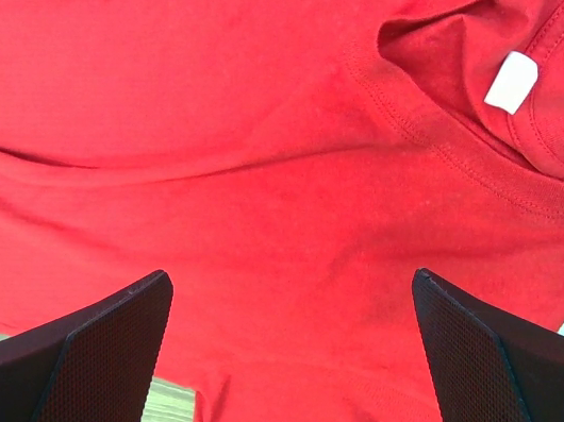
Seen from the wrist camera, should the robot steer its gripper right or left to approach the white tag at (x=517, y=77)?
Right.
If I nudge the white tag at (x=517, y=77) horizontally to increase its separation from the gripper, does it move left or right?
Right.
